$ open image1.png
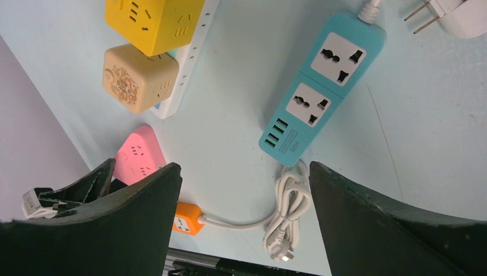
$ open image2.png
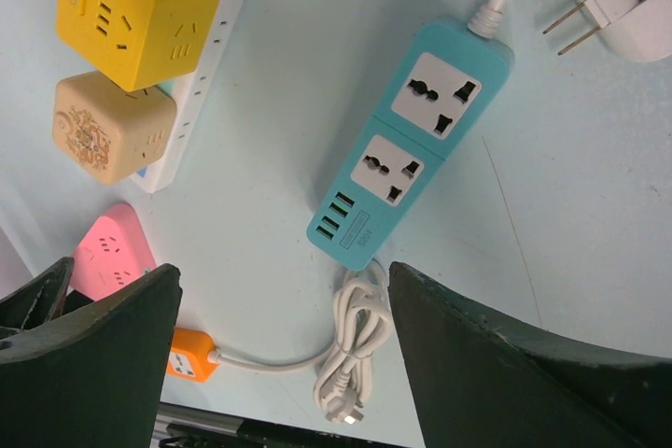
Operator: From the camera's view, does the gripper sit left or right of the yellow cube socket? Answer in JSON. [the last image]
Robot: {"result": "right"}
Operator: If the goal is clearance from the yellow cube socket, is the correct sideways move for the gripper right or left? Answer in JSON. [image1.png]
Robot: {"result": "right"}
